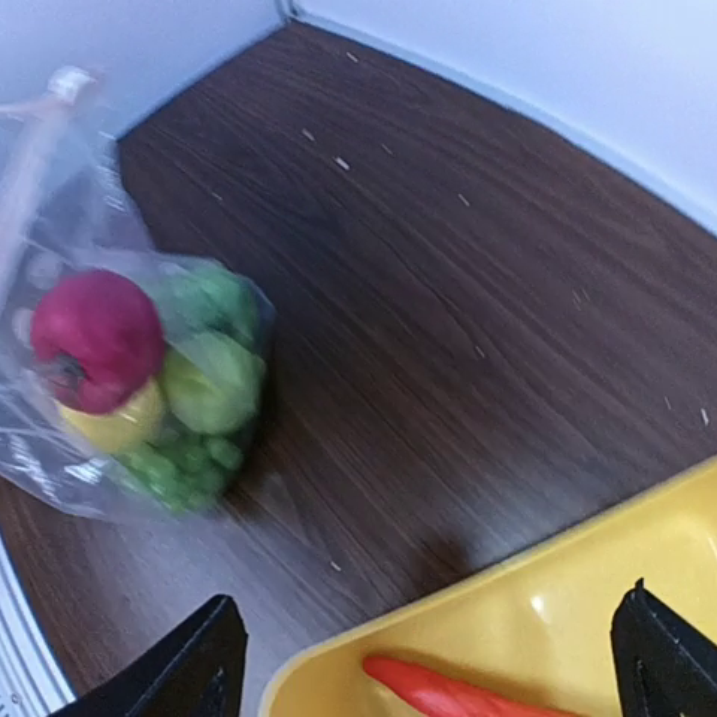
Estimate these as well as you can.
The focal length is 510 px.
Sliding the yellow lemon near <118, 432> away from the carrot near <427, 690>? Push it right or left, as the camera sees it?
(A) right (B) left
B
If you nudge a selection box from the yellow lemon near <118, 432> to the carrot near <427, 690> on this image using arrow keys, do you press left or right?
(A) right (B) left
A
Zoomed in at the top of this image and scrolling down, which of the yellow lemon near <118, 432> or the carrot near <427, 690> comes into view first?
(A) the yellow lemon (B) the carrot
A
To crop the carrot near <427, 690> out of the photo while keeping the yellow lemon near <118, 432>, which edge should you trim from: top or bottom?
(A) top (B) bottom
B
